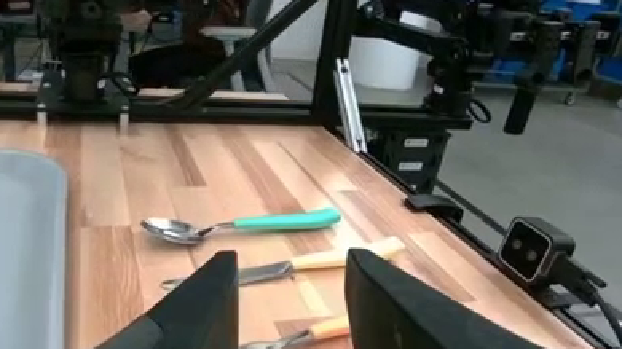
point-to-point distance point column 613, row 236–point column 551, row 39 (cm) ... 239.0
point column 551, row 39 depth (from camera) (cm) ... 78.7
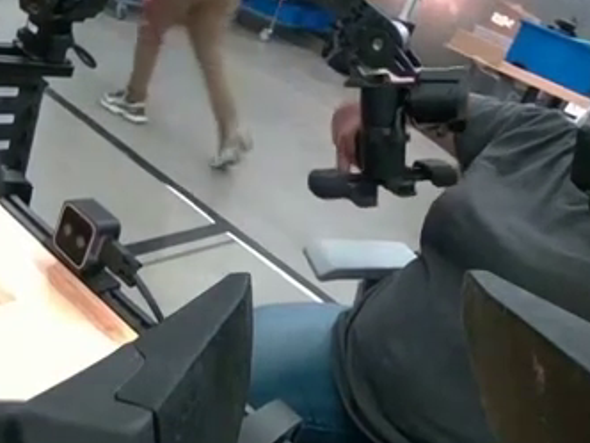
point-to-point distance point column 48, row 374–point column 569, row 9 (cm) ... 454.5
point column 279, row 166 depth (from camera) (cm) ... 321.4
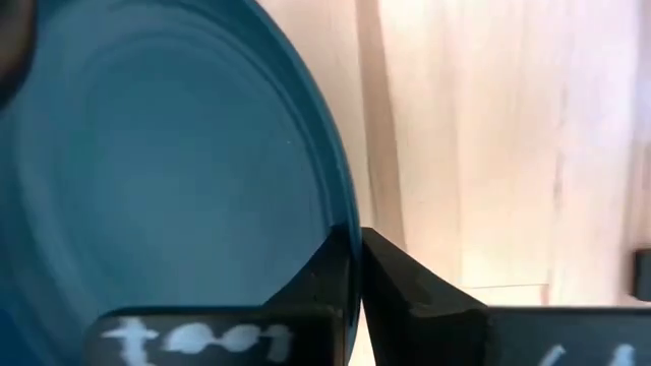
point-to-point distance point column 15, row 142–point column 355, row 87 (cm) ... 16.4
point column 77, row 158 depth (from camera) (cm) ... 15.4
